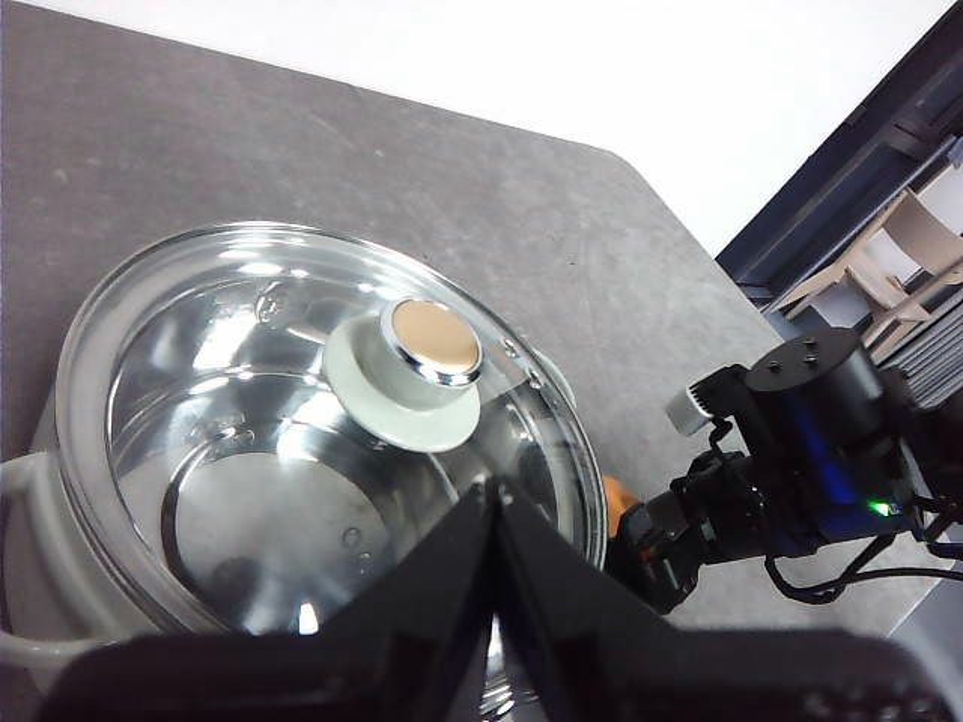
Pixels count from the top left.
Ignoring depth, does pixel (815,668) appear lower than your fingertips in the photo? Yes.
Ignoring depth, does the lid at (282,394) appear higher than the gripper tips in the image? Yes.
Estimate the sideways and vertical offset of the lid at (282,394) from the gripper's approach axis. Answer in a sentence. The alignment correction needed for the lid at (282,394) in gripper coordinates is 0.11 m left and 0.07 m down.
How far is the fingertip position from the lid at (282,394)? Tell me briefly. Straight-line range from the fingertips to the lid: 0.25 m.
